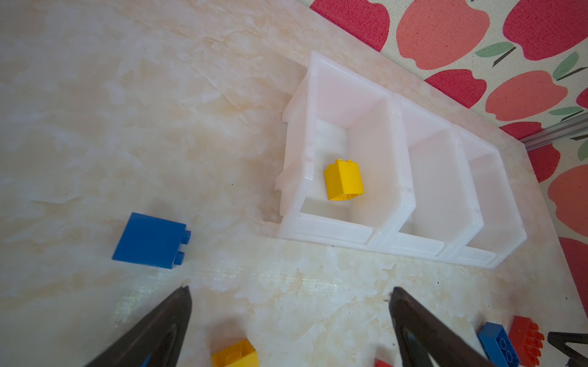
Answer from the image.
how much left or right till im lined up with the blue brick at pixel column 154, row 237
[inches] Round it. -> The arm's lateral step to align the jaws with the blue brick at pixel column 154, row 237 is 4 inches to the left.
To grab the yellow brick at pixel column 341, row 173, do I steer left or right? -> With the gripper as reference, the yellow brick at pixel column 341, row 173 sits to the right.
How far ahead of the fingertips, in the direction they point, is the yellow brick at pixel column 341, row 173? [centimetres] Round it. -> Along the gripper's pointing direction, the yellow brick at pixel column 341, row 173 lies ahead of the fingertips by 16 centimetres.
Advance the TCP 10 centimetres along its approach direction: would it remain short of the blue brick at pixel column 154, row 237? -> No
